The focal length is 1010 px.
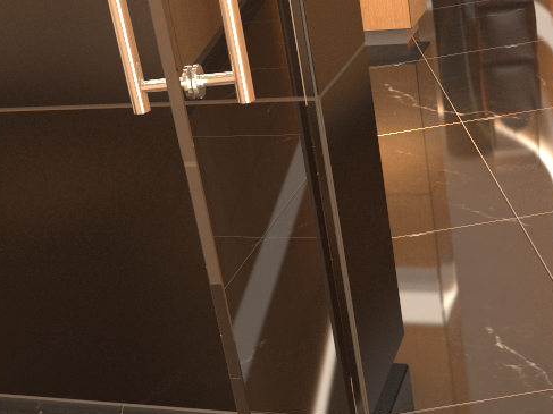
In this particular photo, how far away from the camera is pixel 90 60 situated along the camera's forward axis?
7.76 feet

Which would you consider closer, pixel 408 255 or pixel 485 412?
pixel 485 412

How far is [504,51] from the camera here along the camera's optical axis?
527 cm

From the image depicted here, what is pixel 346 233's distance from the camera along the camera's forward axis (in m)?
2.40

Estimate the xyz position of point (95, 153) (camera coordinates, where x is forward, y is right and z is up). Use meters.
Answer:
(2.48, -0.44, 0.13)

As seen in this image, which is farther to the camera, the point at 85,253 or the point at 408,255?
the point at 408,255

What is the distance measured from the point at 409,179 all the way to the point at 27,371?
174 centimetres

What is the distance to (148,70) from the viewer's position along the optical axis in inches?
91.5

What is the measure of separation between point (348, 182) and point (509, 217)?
52.7 inches

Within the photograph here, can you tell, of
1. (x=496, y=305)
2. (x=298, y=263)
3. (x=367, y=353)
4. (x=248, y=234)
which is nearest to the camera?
(x=248, y=234)

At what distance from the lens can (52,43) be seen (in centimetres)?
238

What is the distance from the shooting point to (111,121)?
2425 mm

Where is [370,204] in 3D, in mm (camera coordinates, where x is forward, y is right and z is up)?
(2587, 243, 6)

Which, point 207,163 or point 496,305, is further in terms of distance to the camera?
point 496,305

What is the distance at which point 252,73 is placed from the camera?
1.72 m

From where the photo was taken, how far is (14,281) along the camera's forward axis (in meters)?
2.77

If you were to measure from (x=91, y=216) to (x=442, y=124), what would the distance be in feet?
7.52

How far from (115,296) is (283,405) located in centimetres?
102

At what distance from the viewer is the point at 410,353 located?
2913 millimetres

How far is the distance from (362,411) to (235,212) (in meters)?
1.18

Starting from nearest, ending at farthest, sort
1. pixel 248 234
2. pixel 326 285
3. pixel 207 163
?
1. pixel 207 163
2. pixel 248 234
3. pixel 326 285

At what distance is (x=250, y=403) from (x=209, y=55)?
52 centimetres

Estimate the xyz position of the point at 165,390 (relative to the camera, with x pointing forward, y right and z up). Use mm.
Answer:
(2764, -300, -497)
